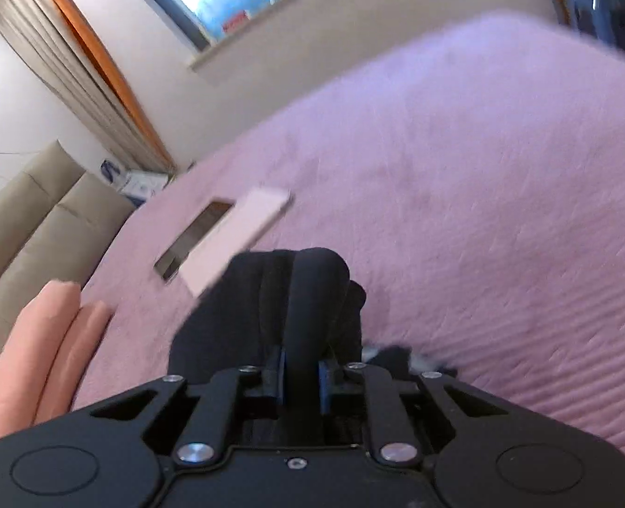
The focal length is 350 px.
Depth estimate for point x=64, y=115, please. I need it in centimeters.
It's roughly 169 cm from the lens.
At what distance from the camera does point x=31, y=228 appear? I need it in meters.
Approximately 1.19 m.
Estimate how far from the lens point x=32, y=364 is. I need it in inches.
23 in, roughly.
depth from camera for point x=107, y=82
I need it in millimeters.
Looks like 1709 mm.
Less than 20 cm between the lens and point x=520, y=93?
No
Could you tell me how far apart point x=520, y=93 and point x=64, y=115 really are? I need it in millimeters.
About 2388 mm.
